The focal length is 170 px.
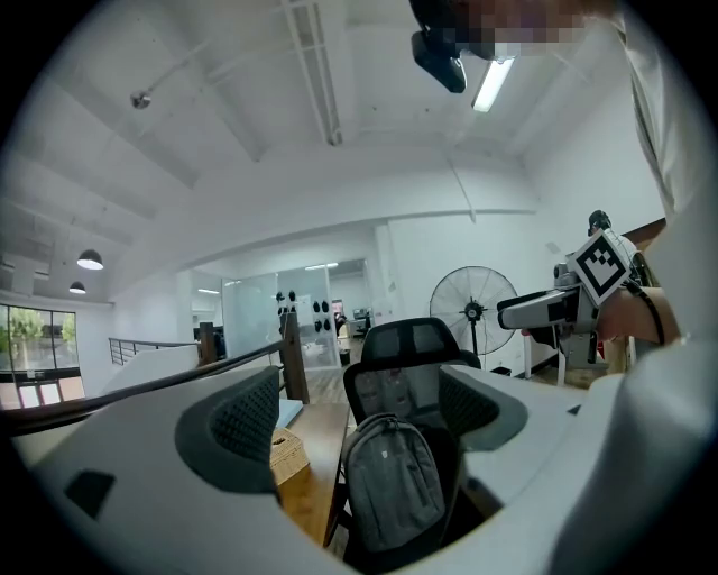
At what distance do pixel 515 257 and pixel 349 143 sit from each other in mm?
2608

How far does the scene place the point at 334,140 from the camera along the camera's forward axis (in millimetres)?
1807

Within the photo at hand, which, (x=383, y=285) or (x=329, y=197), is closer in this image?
(x=329, y=197)

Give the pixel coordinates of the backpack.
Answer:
[389, 482]

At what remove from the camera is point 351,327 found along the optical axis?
563.9 cm

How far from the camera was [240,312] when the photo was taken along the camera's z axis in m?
3.658

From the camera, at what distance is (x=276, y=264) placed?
3.733 metres

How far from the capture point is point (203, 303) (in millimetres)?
3331

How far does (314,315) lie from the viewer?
3624 mm

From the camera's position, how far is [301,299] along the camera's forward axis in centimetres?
367.0

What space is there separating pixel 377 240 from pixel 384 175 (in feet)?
5.389

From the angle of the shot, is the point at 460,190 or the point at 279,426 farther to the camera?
the point at 460,190

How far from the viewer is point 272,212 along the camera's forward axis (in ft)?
5.968

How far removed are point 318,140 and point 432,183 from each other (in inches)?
66.06

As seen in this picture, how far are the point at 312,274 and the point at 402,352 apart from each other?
3.407 m

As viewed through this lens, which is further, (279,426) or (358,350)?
(358,350)

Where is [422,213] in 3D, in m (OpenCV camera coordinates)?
(0.687, -0.798, 1.744)

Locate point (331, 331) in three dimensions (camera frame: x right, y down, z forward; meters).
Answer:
(-0.632, 1.007, 3.584)
